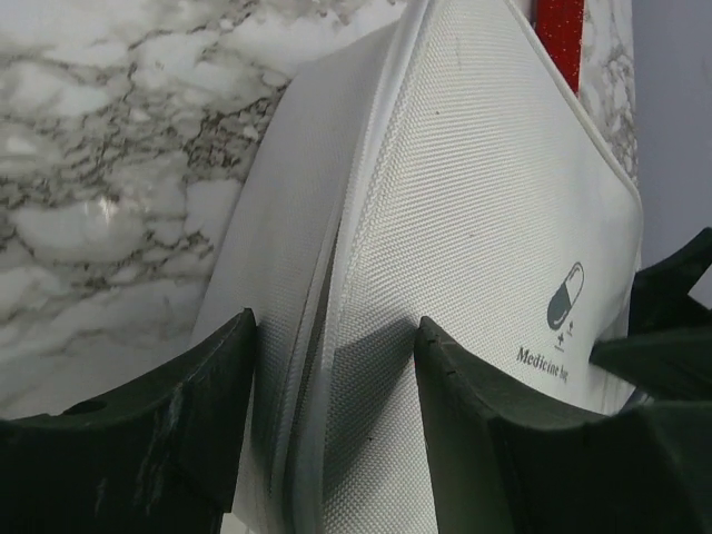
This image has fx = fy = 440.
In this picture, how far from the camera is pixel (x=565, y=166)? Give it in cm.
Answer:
Around 20.8 centimeters.
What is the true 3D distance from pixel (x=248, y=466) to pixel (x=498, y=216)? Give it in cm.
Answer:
Around 12.5 centimeters.
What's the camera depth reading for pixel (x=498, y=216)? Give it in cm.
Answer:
Around 17.0 centimeters.
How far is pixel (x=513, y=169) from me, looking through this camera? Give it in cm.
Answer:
Around 17.6 centimeters.
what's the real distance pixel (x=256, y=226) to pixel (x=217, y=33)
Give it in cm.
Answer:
Around 9.1 centimeters.
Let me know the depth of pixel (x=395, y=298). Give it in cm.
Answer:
Around 13.1 centimeters.
